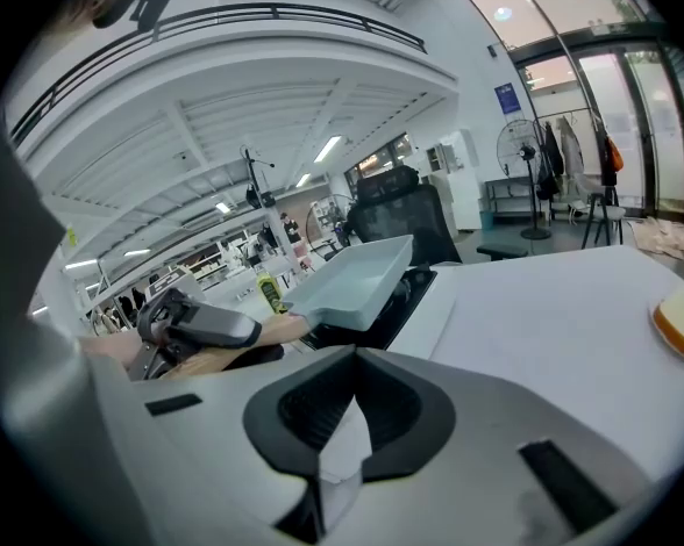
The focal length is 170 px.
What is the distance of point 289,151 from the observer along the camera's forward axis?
3366 mm

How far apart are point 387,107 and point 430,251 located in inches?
142.04

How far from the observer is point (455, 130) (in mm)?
2166

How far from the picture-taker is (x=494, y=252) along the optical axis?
0.562 m

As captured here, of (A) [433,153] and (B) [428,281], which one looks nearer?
(B) [428,281]

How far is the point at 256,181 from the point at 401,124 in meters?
3.815

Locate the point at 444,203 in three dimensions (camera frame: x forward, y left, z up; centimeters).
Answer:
(283.0, -194.0, 129.2)

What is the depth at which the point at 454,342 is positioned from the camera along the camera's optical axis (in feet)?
0.769

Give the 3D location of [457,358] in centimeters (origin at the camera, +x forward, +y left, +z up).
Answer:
(20.8, -16.2, -12.5)

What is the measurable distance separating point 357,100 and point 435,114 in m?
1.526

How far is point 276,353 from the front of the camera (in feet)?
0.581

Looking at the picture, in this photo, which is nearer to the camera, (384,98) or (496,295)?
(496,295)

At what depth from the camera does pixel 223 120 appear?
157.0cm

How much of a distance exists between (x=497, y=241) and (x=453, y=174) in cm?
138.6

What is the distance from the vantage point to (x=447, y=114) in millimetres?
2093

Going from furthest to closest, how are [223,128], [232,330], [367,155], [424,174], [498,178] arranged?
[367,155]
[424,174]
[498,178]
[223,128]
[232,330]

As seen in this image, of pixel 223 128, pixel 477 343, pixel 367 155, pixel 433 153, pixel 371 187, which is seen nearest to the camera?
pixel 477 343

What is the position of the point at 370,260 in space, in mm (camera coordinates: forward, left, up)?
(368, -61, 26)

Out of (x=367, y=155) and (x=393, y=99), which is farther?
(x=367, y=155)

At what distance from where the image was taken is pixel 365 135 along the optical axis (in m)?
3.789

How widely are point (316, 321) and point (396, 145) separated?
4954 millimetres

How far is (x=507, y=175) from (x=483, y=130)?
2.810 feet

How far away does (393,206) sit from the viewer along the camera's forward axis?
87.1 centimetres
